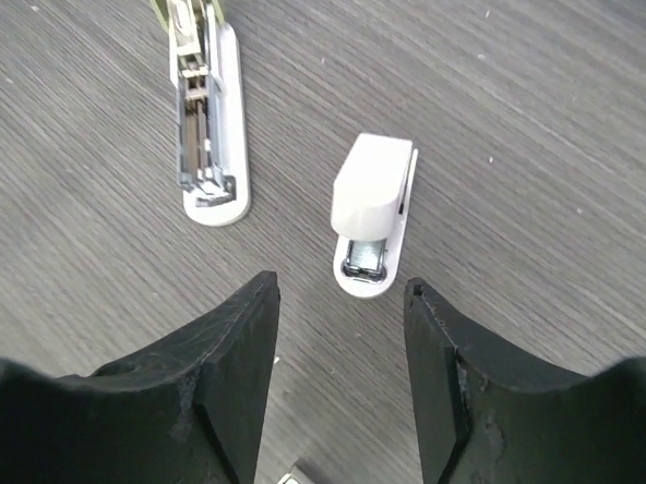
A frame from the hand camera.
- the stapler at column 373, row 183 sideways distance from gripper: 1.1 centimeters to the right.
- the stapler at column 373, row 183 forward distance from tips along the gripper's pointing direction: 2.9 centimeters.
